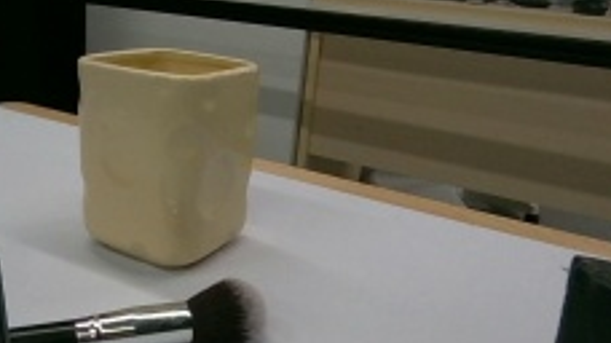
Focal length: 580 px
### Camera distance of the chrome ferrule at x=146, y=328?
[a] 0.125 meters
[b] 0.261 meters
b

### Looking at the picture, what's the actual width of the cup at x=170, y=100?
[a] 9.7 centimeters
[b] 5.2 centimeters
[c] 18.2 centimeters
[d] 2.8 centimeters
a

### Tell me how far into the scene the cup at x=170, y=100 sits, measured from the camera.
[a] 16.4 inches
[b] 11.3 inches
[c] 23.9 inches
b

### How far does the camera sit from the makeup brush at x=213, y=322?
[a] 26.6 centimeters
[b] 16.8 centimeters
a

